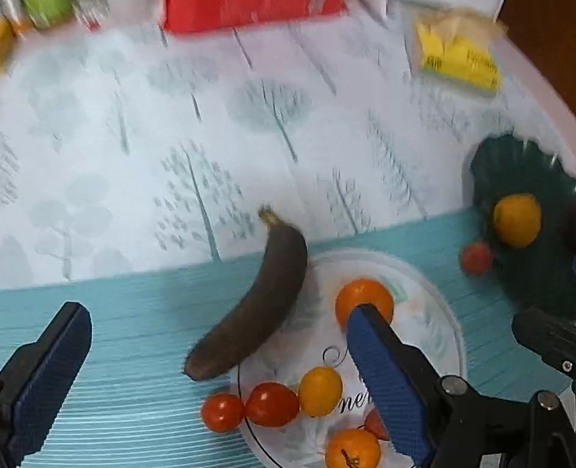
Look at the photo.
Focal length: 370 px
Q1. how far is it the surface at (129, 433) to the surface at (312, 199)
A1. 10 inches

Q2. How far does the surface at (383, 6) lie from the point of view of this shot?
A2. 19 inches

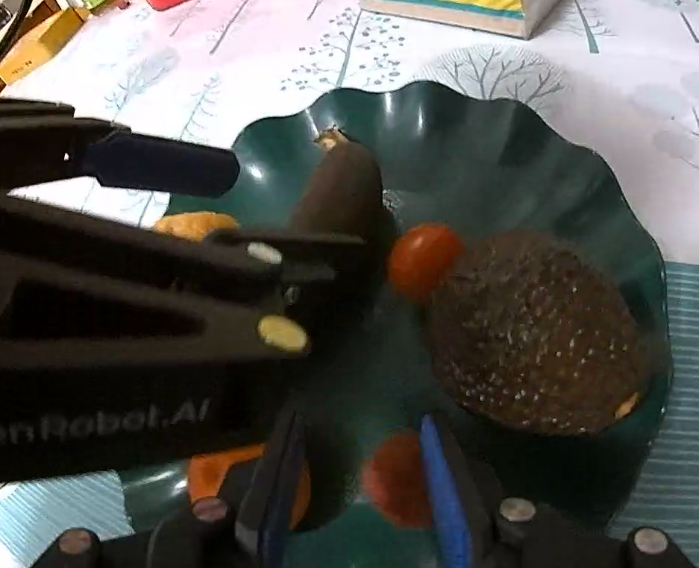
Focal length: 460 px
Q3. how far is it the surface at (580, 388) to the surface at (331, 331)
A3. 4 inches

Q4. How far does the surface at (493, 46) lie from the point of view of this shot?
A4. 10 inches

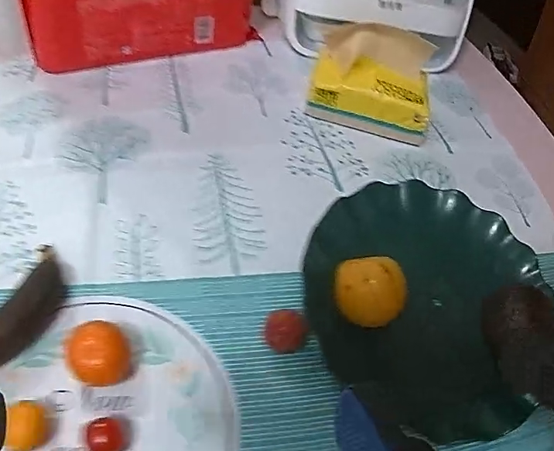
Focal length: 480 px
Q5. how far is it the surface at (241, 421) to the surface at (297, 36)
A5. 19 inches

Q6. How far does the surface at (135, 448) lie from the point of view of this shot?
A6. 11 inches

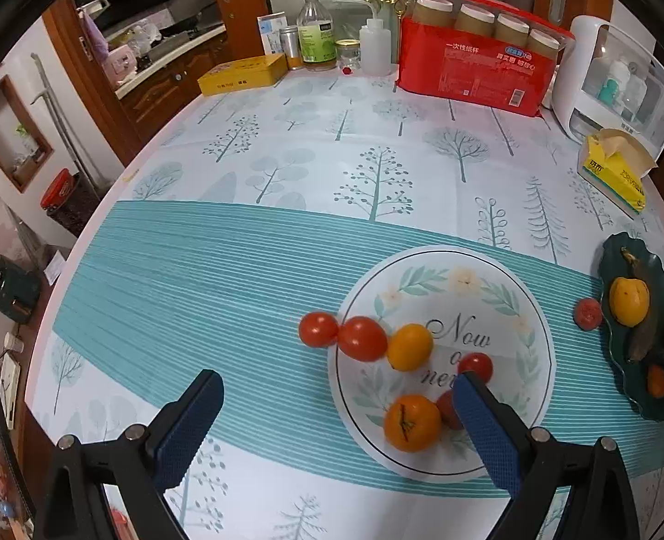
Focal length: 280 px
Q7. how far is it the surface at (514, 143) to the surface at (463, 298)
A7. 12 inches

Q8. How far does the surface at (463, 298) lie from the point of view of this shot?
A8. 9 inches

